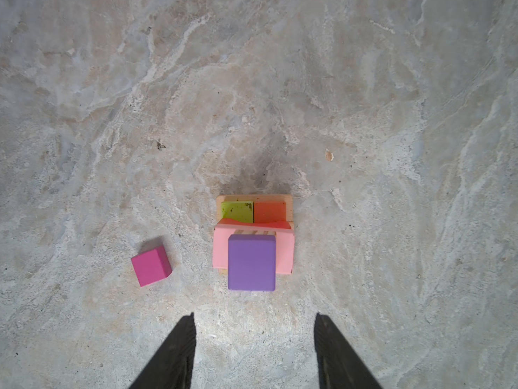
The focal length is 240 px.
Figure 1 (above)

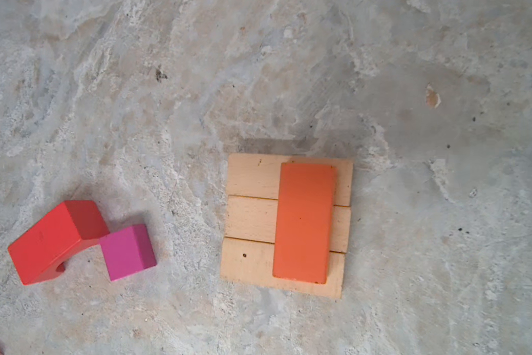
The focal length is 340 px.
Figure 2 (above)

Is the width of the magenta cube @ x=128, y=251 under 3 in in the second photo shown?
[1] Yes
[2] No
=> 1
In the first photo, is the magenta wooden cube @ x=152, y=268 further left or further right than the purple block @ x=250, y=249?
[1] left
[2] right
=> 1
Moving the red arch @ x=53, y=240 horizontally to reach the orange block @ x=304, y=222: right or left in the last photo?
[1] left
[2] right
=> 2
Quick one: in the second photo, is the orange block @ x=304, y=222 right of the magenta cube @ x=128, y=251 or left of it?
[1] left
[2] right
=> 2
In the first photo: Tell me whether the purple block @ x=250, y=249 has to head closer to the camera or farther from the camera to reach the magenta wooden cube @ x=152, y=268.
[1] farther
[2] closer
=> 1
